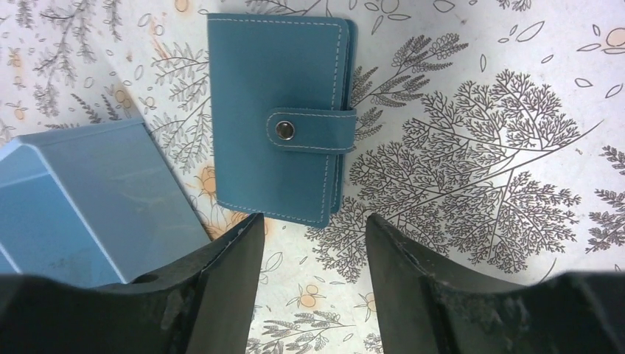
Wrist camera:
Question: fingertips—the blue card holder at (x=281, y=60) distance, in centimeters?
Answer: 7.7 centimetres

Question: What's the straight-line gap from fingertip to the floral cloth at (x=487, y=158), in centimeters?
Answer: 9.2 centimetres

